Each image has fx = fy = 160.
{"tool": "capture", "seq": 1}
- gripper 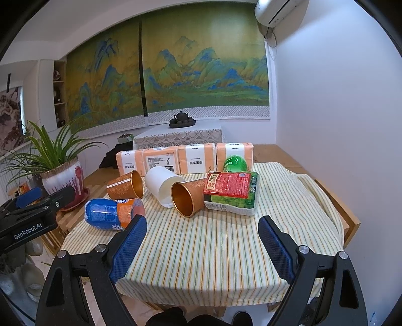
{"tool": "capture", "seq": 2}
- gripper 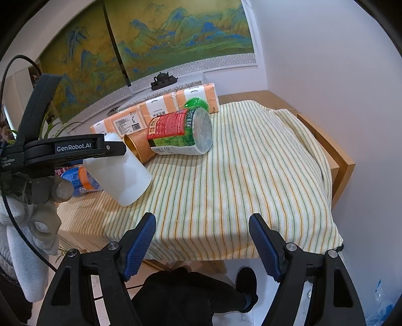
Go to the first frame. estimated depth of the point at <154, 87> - 1567 mm
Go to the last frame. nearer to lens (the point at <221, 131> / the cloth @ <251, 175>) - the cloth @ <251, 175>
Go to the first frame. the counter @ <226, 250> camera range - 225 mm
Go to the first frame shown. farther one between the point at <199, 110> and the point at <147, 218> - the point at <199, 110>
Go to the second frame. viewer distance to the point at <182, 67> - 1400 mm
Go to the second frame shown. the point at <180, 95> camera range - 388 mm
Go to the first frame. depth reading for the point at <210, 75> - 1485 mm
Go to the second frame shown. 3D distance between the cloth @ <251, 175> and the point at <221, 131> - 152 mm
